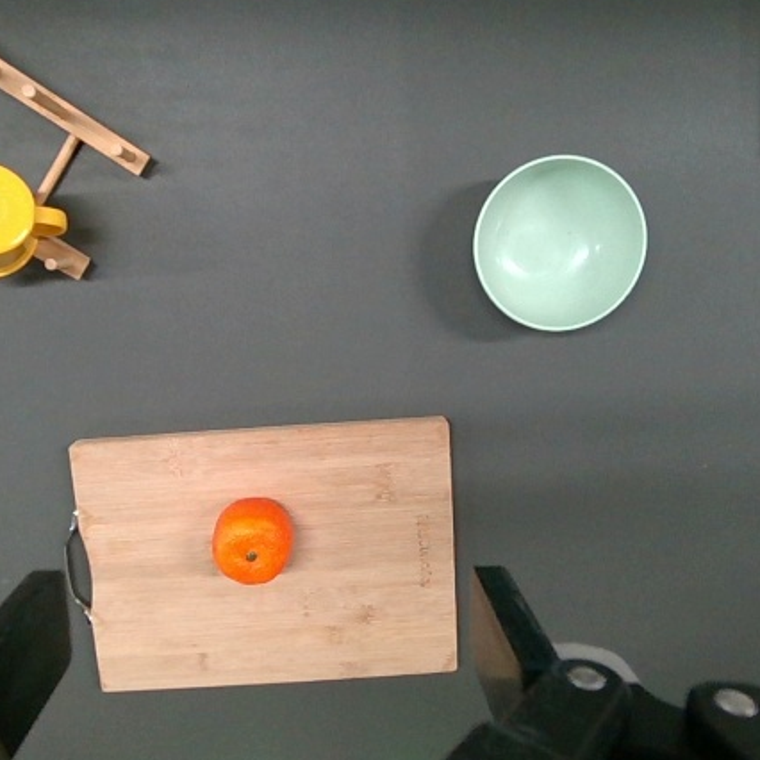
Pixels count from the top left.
[request] Starting from the centre of the picture, which direction leads toward the orange at (252, 539), right or left?
[reply] left
[request] Would a small move of the gripper to the camera's right take it farther from the orange at (252, 539)?
[reply] yes
